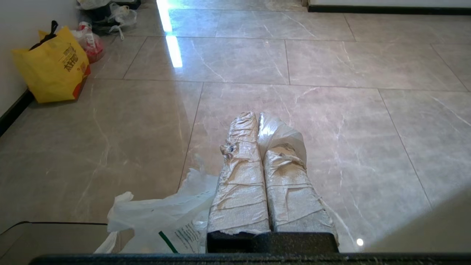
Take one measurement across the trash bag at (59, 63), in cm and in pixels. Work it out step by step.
True span ≈ 28.6 cm
Edges: (27, 86), (81, 48)
Apparent span = √((81 - 27)² + (86 - 48)²) = 66 px
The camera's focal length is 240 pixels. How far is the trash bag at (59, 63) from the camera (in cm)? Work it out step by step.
Depth = focal length · true span / apparent span = 240 · 28.6 / 66 = 104.0 cm
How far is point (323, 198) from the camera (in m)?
0.793
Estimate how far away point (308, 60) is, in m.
1.300
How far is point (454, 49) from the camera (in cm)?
136.3
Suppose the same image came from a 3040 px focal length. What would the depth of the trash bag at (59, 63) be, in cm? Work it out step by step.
Depth = focal length · true span / apparent span = 3040 · 28.6 / 66 = 1317.3 cm
